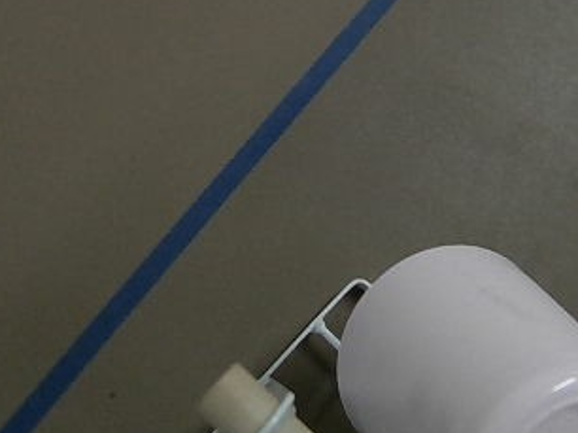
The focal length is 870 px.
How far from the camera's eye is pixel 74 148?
380mm

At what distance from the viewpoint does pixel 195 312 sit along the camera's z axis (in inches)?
14.63

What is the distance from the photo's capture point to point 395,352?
0.829 ft

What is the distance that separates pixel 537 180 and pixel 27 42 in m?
0.233

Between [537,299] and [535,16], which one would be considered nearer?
[537,299]

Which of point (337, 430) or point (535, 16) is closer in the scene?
point (337, 430)

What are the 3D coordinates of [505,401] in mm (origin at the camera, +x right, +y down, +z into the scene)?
(55, 47, 220)

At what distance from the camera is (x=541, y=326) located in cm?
23.6

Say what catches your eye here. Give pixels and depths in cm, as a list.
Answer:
- pink cup (493, 432): 21.9 cm

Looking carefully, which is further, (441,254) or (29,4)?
(29,4)

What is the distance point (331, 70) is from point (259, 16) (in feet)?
0.135

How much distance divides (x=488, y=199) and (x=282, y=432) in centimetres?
16.1

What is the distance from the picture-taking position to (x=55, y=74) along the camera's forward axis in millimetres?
386

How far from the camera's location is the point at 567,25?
1.319ft

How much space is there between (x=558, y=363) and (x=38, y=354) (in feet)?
0.728

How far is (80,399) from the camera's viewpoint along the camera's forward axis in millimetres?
364

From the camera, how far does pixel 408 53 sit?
15.58 inches

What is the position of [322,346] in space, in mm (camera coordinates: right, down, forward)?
(14, 54, 369)
